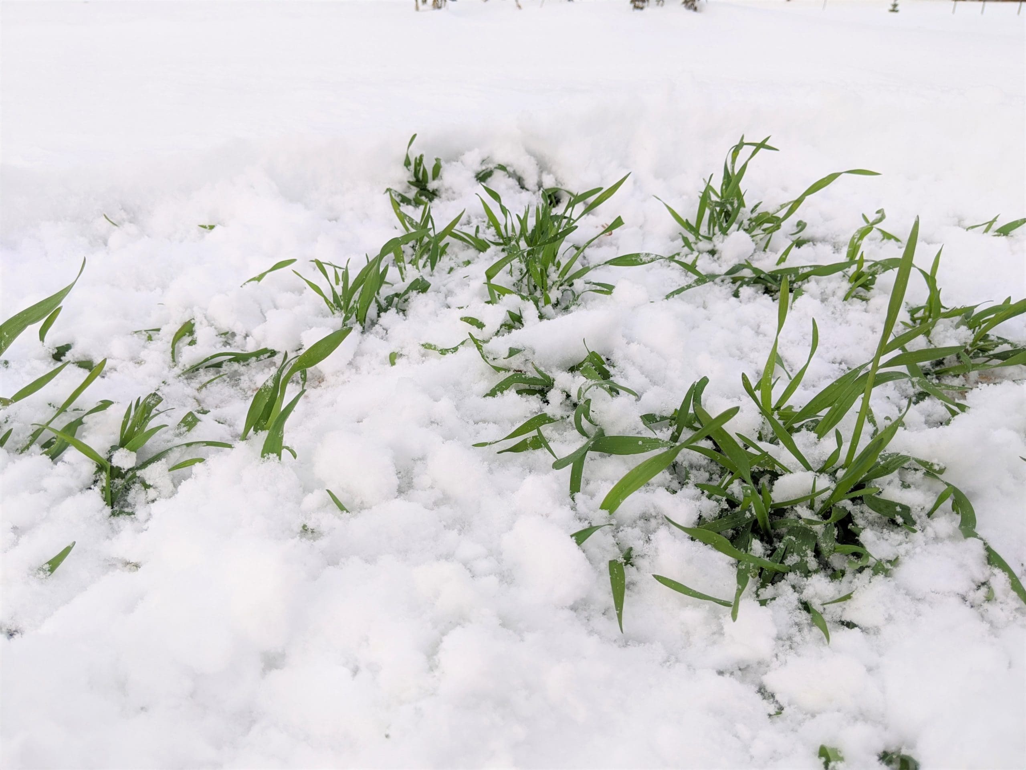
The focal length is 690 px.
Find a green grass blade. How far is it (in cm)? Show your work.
Position in the image: (728, 547)
Opposite edges: (663, 516), (788, 571)
Span in pixels = √((788 - 663)² + (571 - 516)²) = 137 px
True span ≈ 6.7 cm
Distance from the camera = focal length × true span / span in pixels = 690 × 6.7 / 137 = 33.7 cm
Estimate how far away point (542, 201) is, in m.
0.601
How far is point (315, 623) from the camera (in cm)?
30.6
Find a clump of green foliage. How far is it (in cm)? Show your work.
Position in the image: (134, 444)
Opposite edges: (55, 453), (193, 416)
Span in pixels = √((193 - 55)² + (453 - 416)²) = 143 px
True span ≈ 7.7 cm
Distance from the camera = focal length × true span / span in pixels = 690 × 7.7 / 143 = 37.2 cm
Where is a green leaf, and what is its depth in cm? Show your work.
Position in the image: (658, 464)
Opposite edges: (599, 506), (737, 407)
Span in pixels = √((737 - 599)² + (506 - 407)²) = 170 px
True span ≈ 8.4 cm
Distance from the camera = focal length × true span / span in pixels = 690 × 8.4 / 170 = 34.1 cm
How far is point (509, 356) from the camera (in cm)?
42.5
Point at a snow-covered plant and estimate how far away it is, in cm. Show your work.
Position in the image: (736, 208)
Opposite edges: (678, 223), (875, 171)
Span in pixels = √((875 - 678)² + (223 - 171)²) = 204 px
True span ≈ 16.4 cm
Distance from the camera = focal length × true span / span in pixels = 690 × 16.4 / 204 = 55.5 cm
